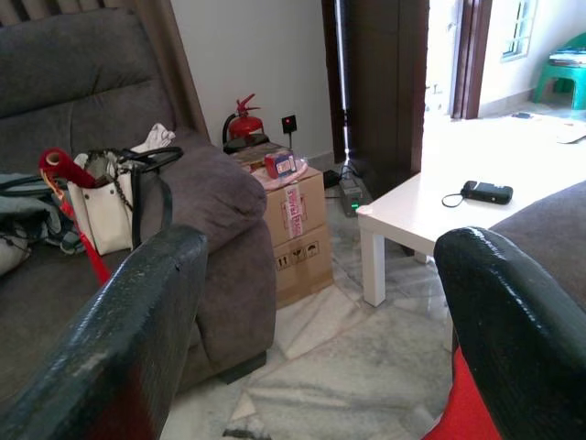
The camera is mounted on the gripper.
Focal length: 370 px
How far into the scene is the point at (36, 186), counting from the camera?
Approximately 83.5 cm.
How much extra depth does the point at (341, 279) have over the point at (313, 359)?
That's about 25.5 cm.
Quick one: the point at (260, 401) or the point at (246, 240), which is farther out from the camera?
The point at (260, 401), I'd say.
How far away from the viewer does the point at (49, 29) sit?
It's about 97.6 cm away.
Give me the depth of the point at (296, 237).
Estimated at 112.6 cm.
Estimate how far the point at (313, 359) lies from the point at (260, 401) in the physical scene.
About 18.2 cm apart.
